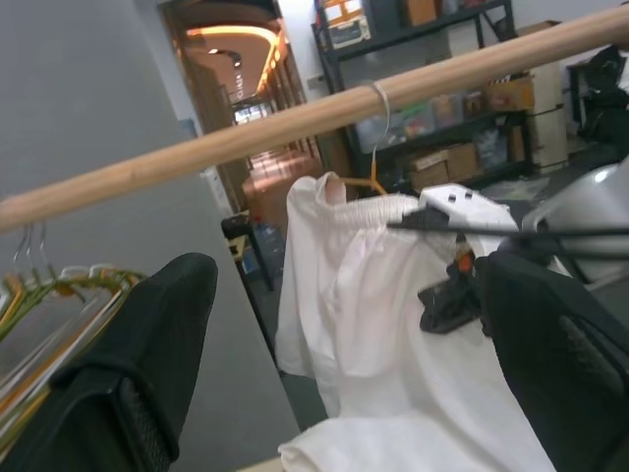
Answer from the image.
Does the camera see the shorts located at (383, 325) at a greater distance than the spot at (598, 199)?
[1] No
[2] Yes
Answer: [2] Yes
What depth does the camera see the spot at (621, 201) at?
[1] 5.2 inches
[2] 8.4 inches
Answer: [2] 8.4 inches
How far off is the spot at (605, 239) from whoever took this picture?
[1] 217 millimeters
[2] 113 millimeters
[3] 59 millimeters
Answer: [1] 217 millimeters
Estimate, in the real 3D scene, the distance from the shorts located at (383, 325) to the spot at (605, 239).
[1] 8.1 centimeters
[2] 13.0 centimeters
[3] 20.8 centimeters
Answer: [3] 20.8 centimeters
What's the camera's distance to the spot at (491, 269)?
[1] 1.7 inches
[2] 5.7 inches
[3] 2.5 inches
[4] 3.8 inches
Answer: [4] 3.8 inches
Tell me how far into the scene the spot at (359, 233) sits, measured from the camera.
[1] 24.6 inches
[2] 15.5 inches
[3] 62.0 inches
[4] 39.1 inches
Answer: [2] 15.5 inches
